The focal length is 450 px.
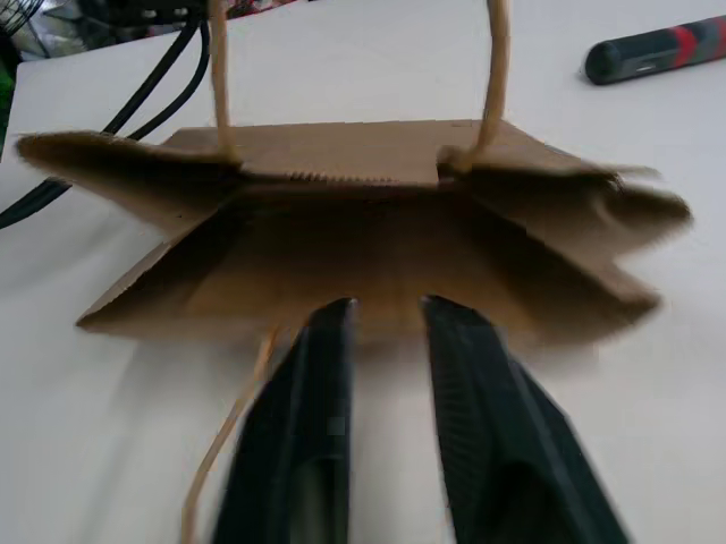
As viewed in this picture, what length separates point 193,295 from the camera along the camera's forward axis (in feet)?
0.509

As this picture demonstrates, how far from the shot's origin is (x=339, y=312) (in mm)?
84

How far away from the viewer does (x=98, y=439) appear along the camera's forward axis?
0.151 meters

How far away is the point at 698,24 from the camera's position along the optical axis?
13.31 inches

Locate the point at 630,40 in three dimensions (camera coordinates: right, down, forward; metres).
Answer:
(0.196, -0.167, 0.318)

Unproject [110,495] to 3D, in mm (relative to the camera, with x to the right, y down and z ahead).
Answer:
(-76, 69, 136)

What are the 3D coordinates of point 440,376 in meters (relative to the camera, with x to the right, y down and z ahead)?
(0.015, 0.019, 0.080)

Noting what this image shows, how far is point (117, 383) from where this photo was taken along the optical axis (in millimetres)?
166

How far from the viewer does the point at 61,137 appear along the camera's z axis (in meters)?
0.113

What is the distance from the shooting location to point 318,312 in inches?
3.37

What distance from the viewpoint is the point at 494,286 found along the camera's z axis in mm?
161

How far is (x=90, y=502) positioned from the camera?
13.5 centimetres
